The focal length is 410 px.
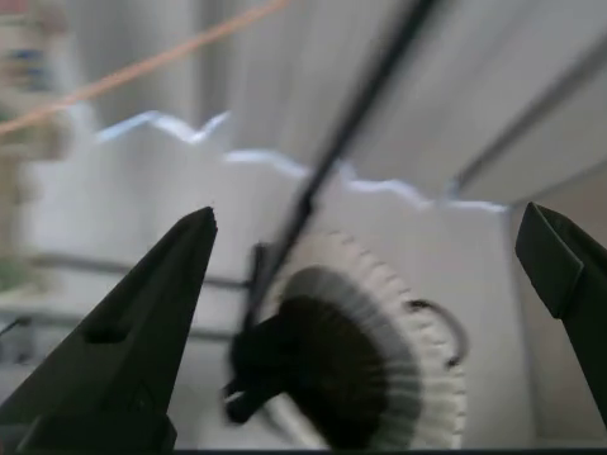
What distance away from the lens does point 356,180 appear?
51.17 inches

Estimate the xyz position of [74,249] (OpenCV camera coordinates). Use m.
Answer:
(-0.578, 0.055, 1.080)

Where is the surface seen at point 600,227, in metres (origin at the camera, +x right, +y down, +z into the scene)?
(0.873, 0.000, 1.124)

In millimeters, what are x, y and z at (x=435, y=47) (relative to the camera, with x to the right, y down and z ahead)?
(263, -358, 790)

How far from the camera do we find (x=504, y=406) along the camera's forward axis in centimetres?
120.7

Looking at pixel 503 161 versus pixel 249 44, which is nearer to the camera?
pixel 249 44

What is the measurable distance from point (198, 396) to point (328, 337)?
35.1 centimetres

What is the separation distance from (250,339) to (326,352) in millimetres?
466

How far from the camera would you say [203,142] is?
4.066 ft

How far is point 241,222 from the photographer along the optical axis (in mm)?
1203

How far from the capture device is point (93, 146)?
116.8 cm

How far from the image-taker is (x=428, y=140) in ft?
3.46

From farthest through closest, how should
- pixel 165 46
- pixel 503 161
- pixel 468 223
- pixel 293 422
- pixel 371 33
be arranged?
pixel 468 223
pixel 503 161
pixel 165 46
pixel 371 33
pixel 293 422

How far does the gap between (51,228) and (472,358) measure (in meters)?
1.25

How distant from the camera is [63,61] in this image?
99.8 cm

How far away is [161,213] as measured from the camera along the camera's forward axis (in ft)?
3.80

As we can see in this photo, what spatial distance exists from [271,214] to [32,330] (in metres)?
0.65

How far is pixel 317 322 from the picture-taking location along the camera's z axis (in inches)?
41.57

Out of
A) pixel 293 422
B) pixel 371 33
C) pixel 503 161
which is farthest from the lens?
pixel 503 161

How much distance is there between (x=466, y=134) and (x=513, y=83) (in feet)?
0.65

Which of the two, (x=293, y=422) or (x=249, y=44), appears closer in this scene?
(x=293, y=422)

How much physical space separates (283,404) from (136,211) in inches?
28.59

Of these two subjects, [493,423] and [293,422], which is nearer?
[293,422]
